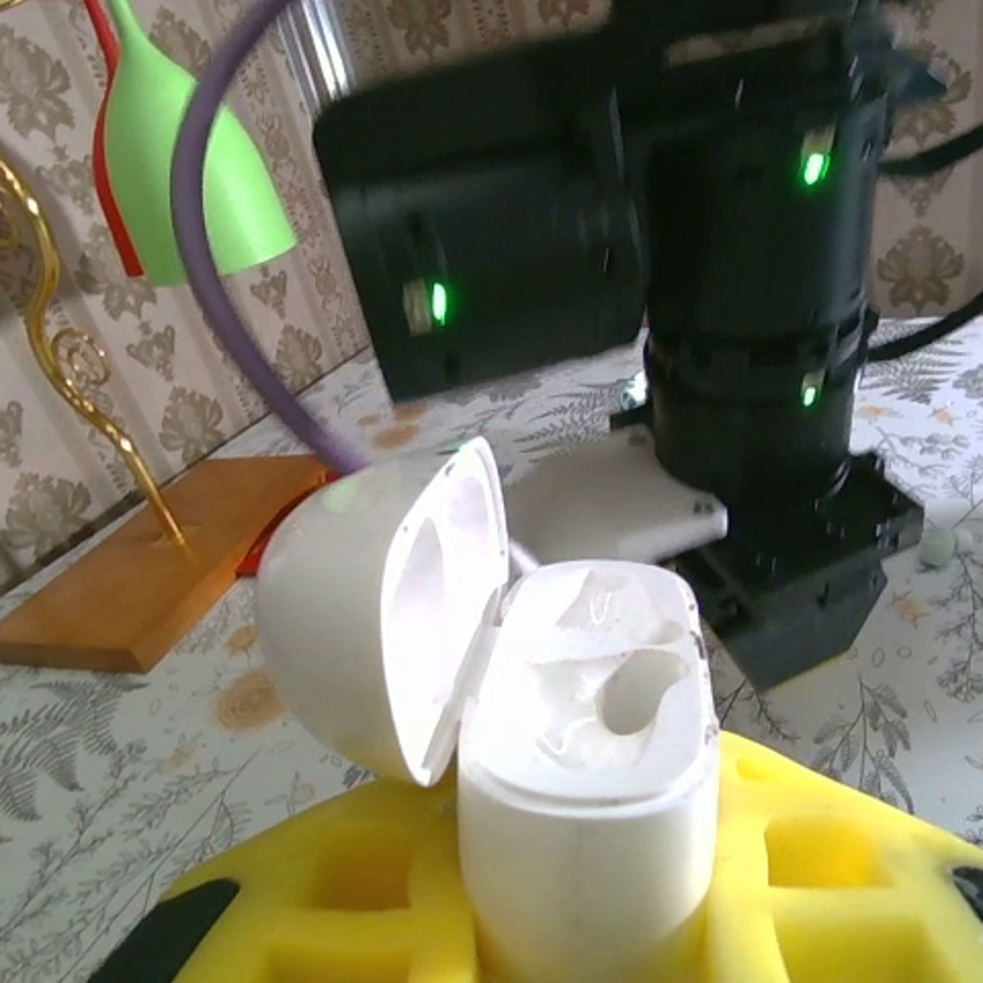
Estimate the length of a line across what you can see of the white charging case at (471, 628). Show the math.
Real size ≈ 4.6 cm
Edge pixels: (347, 477), (701, 905)
Apparent size = √((701 − 347)² + (905 − 477)²) = 555 px
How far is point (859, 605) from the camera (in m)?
0.251
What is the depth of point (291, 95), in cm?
76.8
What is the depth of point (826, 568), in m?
0.209
